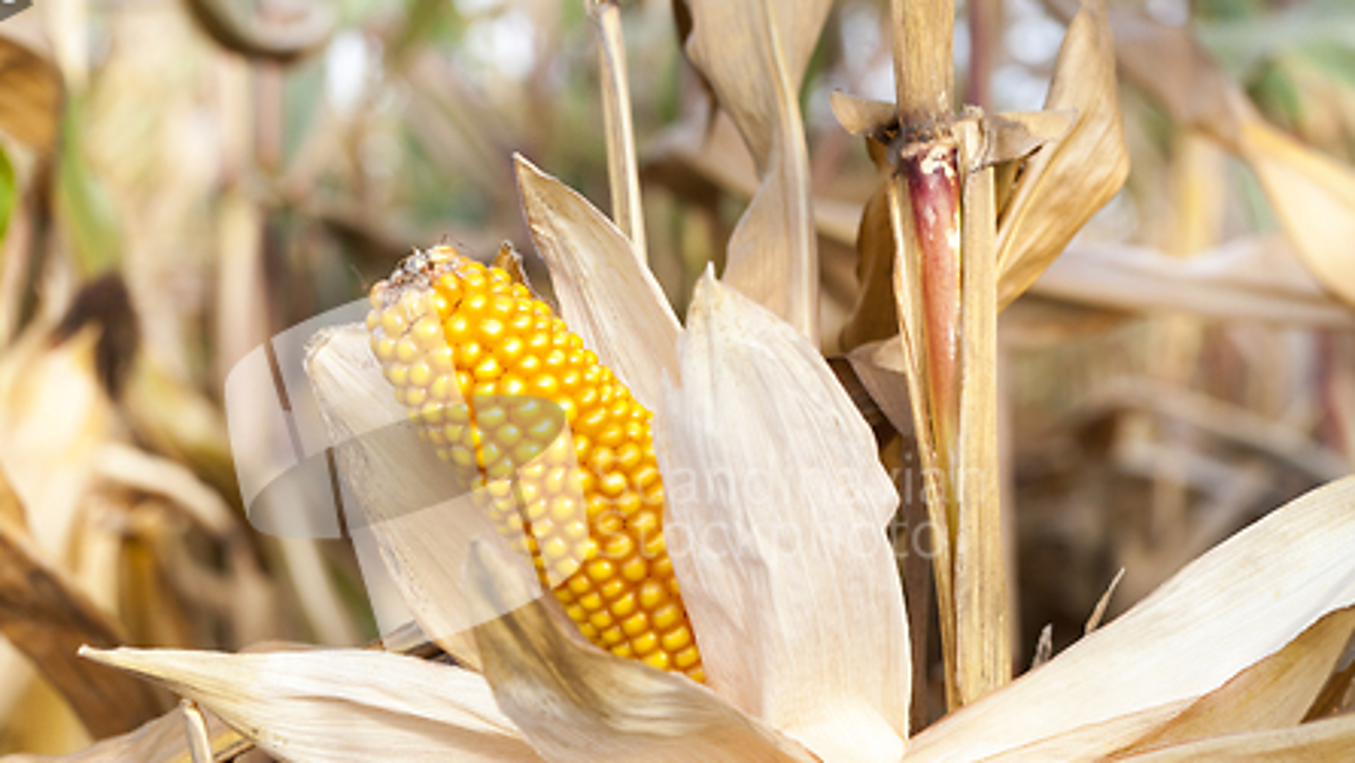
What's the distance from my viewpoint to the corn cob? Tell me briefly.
Approximately 338 mm.
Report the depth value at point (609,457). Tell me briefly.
Somewhere near 350 mm.
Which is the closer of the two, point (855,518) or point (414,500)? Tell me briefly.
Closer: point (855,518)
